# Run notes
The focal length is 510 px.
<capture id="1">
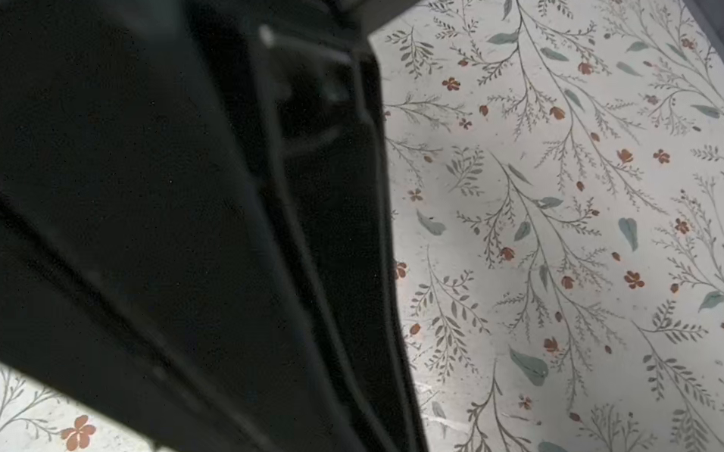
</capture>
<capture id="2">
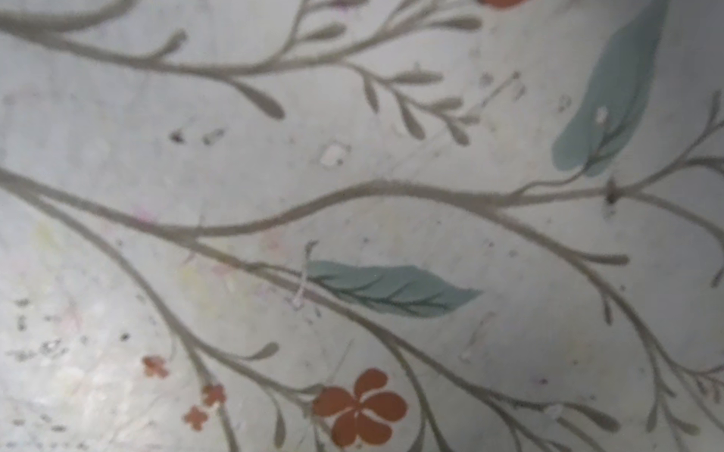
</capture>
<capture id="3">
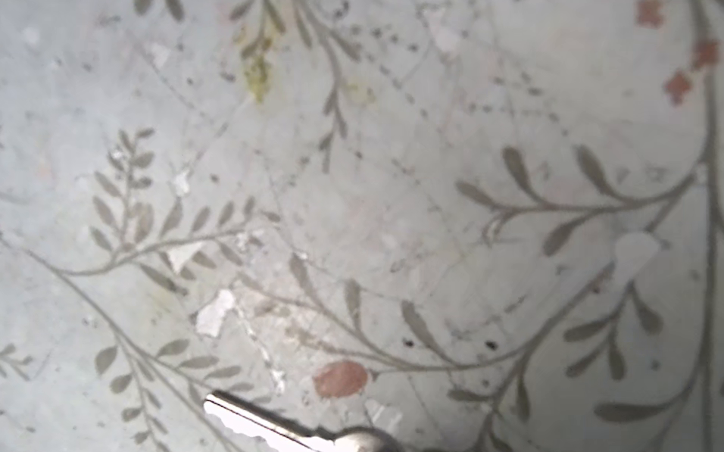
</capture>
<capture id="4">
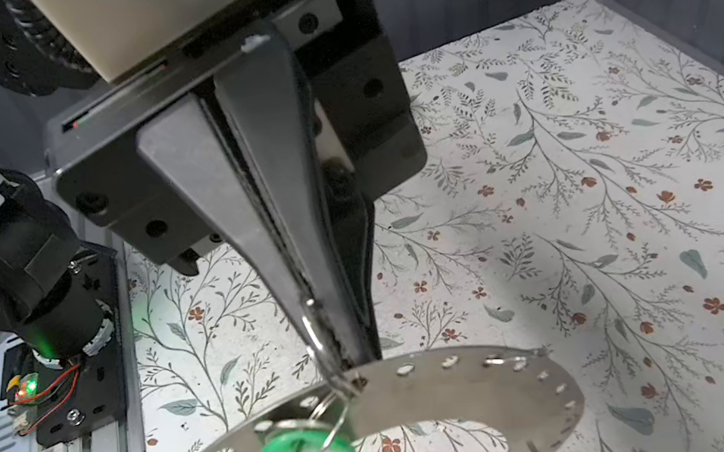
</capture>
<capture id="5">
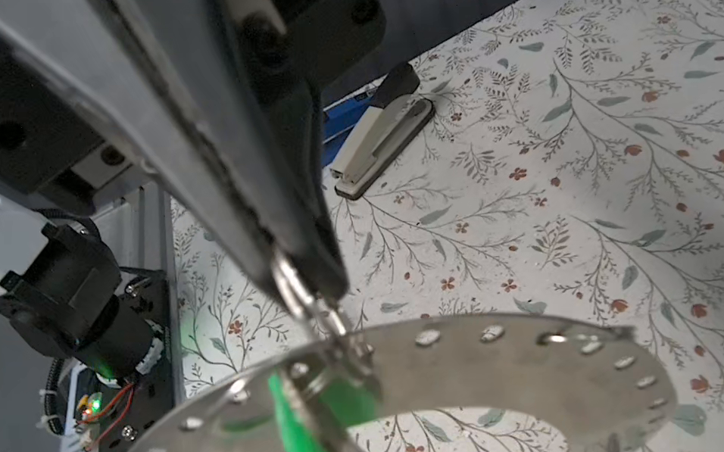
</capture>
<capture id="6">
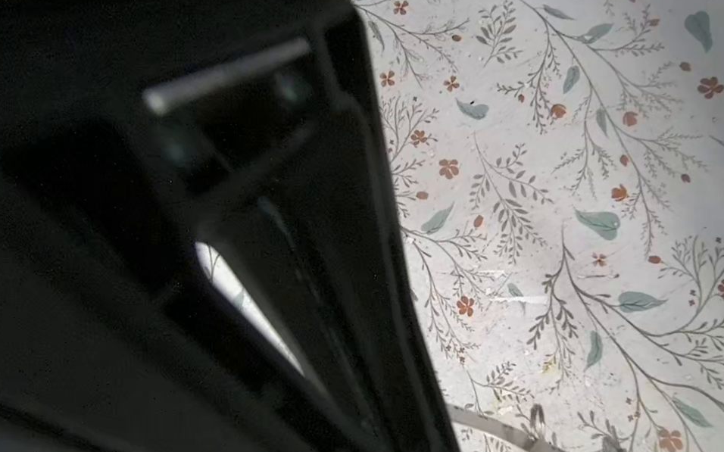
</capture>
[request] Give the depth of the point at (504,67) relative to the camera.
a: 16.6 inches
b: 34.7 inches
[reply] a
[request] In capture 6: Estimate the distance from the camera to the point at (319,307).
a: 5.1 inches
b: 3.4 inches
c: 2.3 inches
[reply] b
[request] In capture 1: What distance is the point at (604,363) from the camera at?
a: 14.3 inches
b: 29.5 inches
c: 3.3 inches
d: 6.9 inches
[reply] a
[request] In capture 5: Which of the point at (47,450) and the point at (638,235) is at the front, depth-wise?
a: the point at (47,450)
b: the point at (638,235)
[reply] b
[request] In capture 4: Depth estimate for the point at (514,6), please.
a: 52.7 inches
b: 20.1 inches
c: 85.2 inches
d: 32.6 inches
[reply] d
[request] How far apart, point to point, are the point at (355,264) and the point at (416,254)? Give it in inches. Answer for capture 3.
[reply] 0.4 inches
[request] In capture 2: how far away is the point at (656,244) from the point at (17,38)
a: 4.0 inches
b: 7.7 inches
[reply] a
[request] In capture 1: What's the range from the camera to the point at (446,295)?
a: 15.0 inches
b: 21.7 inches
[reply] a
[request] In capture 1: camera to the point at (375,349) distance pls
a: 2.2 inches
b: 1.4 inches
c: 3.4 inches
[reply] c
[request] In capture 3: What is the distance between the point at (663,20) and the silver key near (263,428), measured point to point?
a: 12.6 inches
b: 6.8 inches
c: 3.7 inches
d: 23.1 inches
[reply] c
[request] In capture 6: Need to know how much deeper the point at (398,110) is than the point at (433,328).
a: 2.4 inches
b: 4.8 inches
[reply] a
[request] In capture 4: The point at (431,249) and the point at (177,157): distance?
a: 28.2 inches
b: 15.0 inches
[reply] b
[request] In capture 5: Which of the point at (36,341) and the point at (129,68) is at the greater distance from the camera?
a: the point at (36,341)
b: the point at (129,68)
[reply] a
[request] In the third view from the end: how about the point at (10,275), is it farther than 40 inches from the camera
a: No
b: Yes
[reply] a
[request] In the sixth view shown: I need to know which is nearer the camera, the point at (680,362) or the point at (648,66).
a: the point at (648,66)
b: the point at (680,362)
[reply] b
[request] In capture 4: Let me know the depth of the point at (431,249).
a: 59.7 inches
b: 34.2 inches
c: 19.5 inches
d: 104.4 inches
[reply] c
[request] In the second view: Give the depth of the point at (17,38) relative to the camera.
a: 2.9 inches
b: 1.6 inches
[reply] a
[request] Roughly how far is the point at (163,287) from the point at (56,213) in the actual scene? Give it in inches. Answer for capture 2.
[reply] 0.7 inches
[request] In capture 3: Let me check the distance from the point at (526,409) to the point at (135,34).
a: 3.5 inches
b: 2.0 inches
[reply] a
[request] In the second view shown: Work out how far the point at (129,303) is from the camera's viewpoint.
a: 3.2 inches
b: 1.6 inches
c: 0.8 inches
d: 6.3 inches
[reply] a
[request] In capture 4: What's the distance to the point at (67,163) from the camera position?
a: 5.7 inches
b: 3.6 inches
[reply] a
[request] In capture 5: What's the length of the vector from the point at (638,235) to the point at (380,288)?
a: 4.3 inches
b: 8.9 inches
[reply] b
